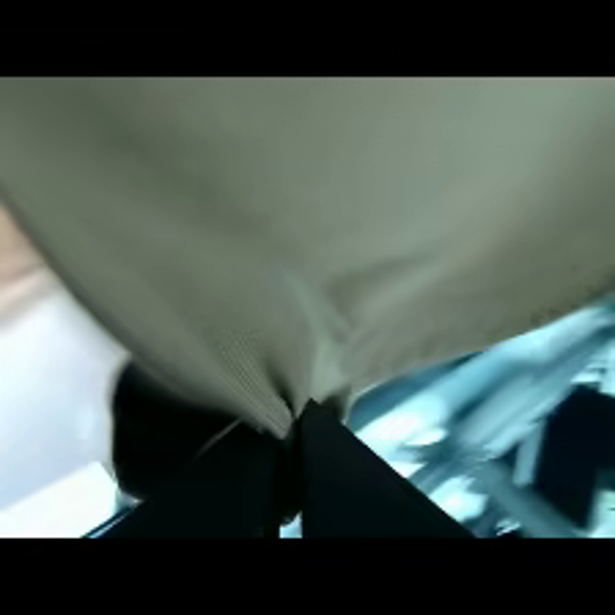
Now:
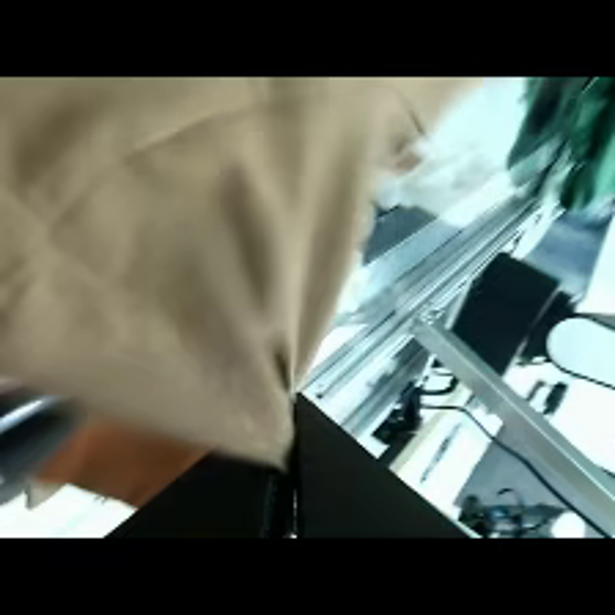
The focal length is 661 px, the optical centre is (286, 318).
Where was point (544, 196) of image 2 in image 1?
out of view
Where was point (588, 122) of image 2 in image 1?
out of view
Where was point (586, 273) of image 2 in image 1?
out of view
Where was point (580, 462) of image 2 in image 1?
out of view
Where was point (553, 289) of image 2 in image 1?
out of view
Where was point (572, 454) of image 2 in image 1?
out of view
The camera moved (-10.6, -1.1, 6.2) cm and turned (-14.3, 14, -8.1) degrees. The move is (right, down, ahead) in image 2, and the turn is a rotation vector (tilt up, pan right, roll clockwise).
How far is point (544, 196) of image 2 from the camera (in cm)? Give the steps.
Same point in image 1: out of view, so can't triangulate
Depth ≈ 79.1 cm
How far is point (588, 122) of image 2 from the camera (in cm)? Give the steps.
Same point in image 1: out of view, so can't triangulate
Depth ≈ 71.2 cm
